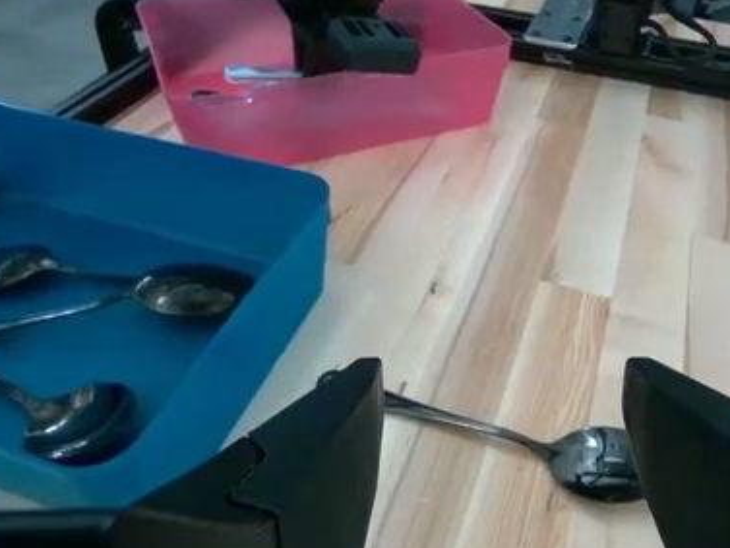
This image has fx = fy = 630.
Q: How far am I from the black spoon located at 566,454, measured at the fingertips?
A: 7.6 inches
